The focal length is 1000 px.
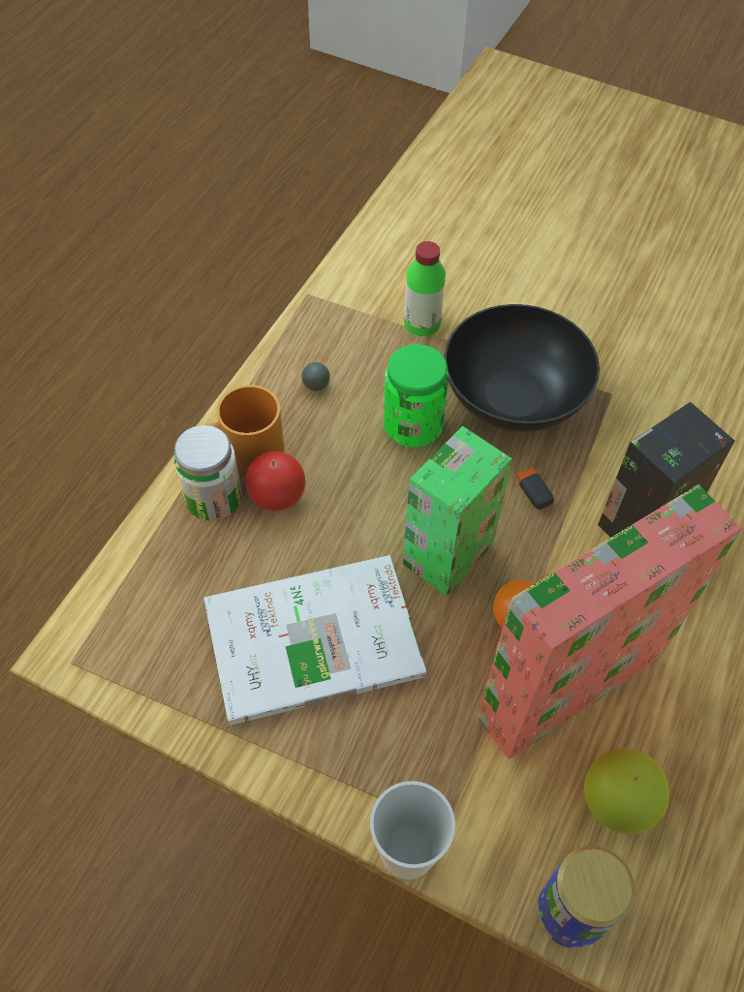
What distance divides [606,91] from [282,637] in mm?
1092

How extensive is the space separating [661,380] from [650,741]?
0.491 metres

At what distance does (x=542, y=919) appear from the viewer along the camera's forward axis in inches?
36.28

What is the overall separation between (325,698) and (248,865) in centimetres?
81.6

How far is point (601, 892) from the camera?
83.9 centimetres

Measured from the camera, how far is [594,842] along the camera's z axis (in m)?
0.981

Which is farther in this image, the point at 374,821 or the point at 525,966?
the point at 525,966

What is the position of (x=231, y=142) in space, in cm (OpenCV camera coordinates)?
(-39.0, -97.7, 275.8)

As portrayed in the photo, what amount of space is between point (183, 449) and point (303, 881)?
94.4 cm

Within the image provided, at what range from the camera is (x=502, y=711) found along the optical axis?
96.7cm

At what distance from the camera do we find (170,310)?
241.9 centimetres

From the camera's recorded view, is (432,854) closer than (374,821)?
No

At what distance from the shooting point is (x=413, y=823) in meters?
0.979

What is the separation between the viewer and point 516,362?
1300mm

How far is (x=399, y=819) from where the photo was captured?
967mm

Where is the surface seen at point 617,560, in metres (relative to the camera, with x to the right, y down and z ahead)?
(0.206, 0.054, 0.834)

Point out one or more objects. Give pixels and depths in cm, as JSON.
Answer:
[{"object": "jar", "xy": [207, 472], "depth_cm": 108.8}]
